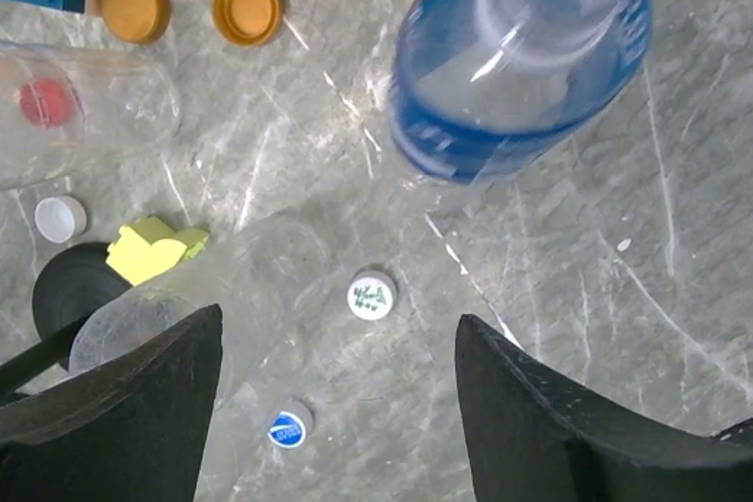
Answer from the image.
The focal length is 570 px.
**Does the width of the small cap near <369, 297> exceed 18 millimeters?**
yes

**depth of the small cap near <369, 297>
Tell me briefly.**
Approximately 355 millimeters.

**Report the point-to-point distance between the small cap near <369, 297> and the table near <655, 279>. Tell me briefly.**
Just about 168 millimeters.

